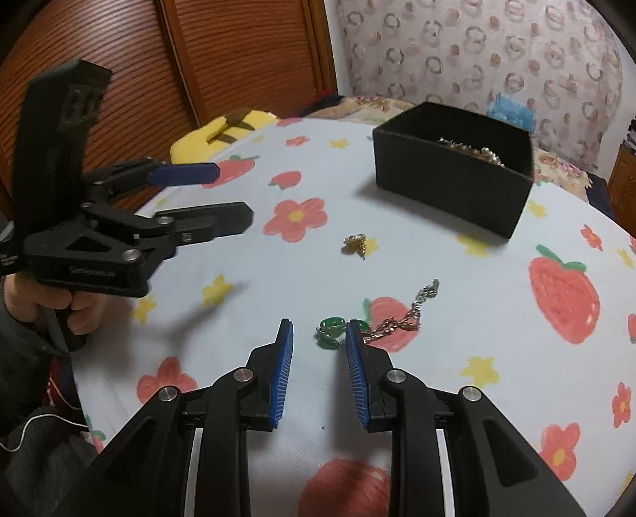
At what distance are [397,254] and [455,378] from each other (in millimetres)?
90

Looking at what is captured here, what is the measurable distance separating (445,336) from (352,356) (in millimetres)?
62

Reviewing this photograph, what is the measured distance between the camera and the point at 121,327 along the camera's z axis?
162 mm

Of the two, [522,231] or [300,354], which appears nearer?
[300,354]

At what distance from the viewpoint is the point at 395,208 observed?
196mm

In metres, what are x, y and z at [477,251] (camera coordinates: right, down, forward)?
(0.114, -0.006, 0.154)

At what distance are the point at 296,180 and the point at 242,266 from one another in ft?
0.38

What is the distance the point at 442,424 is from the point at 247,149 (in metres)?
0.38

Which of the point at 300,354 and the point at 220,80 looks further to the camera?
the point at 220,80

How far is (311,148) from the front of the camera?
0.981ft

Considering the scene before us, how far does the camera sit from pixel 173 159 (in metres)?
0.52

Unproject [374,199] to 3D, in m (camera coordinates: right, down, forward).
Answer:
(0.049, -0.051, 0.208)

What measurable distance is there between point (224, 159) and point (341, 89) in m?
2.17

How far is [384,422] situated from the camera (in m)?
0.06

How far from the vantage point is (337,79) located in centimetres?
185.1

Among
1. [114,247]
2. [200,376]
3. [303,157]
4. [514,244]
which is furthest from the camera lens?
[303,157]

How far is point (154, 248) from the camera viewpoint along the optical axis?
0.290 feet

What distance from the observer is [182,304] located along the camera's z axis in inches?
6.63

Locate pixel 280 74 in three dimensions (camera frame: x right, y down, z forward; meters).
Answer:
(-0.170, -0.825, 0.896)

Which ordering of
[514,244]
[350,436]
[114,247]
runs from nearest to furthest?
1. [114,247]
2. [350,436]
3. [514,244]

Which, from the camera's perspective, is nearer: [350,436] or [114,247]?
[114,247]

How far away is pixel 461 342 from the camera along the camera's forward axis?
0.12 metres

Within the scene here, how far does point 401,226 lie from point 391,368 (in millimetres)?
125
